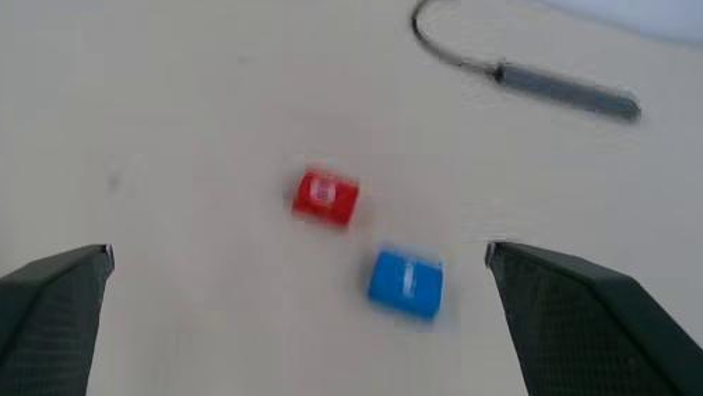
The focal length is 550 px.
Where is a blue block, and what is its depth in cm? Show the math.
Location: (408, 284)
Edges: (372, 275), (442, 293)
Size in pixels = √((442 - 372)² + (293 - 275)²) = 72 px
Real size ≈ 3.4 cm
Distance from the camera = focal length × real size / size in pixels = 550 × 3.4 / 72 = 26.0 cm
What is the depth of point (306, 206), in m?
0.298
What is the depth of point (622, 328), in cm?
6.7
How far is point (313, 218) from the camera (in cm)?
30.7
